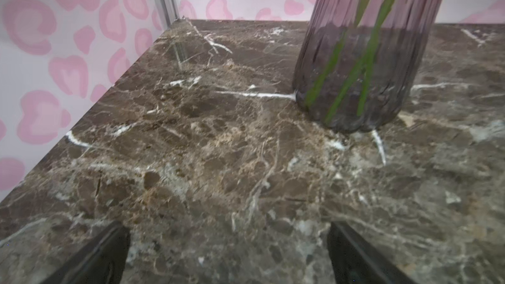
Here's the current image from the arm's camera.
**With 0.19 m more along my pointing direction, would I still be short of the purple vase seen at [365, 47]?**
no

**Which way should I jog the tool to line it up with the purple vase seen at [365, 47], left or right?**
right

